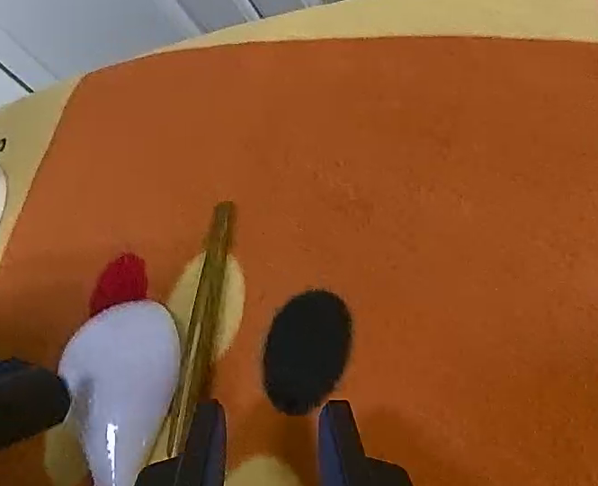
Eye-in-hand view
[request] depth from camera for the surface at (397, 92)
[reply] 18.4 centimetres.
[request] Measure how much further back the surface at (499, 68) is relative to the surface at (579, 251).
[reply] 3.7 centimetres.
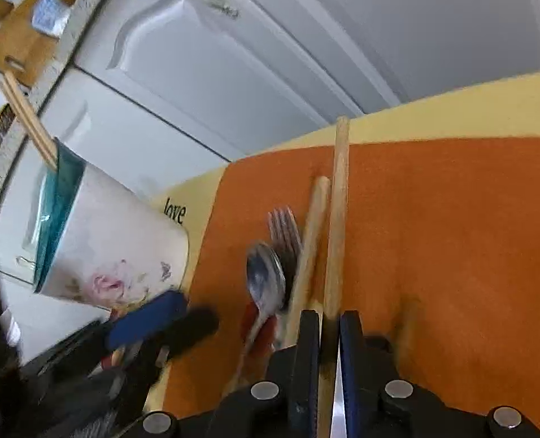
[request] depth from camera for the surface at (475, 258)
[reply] 12.4 centimetres.
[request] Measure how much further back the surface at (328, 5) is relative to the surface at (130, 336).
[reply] 20.5 centimetres.
